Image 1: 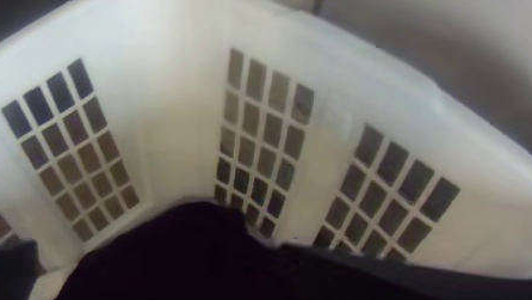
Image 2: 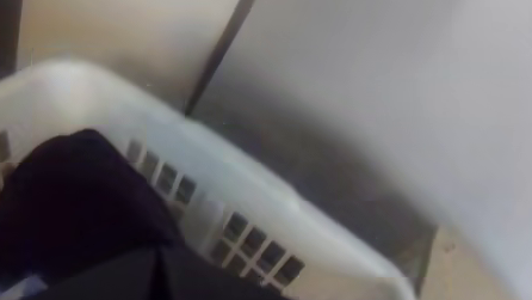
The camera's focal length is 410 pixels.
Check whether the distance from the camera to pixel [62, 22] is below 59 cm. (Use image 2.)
No
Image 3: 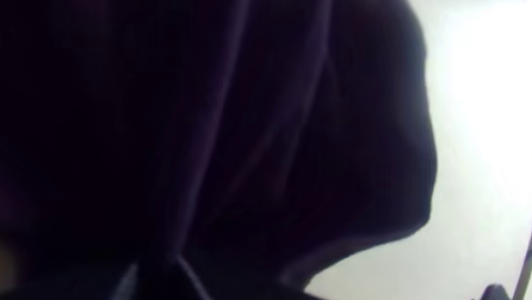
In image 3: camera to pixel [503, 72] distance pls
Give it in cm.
25.3
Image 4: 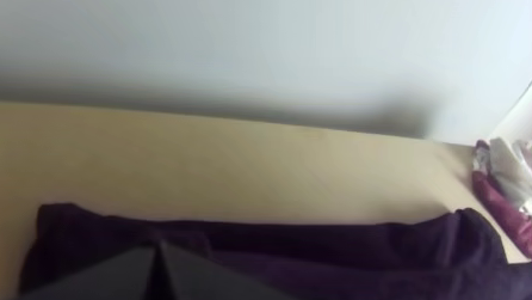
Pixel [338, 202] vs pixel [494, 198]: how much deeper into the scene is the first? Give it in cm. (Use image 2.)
13.9
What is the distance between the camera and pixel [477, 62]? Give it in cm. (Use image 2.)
47.4
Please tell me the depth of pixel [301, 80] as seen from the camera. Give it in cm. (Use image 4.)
65.4
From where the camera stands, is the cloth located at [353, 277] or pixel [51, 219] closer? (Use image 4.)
pixel [51, 219]
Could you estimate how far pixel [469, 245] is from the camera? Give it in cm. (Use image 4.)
49.4
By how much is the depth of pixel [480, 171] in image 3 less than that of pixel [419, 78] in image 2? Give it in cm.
31.3
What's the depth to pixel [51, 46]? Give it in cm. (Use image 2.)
91.0
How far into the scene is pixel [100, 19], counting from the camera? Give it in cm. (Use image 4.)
43.3
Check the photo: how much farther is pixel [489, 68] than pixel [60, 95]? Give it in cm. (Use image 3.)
13.3
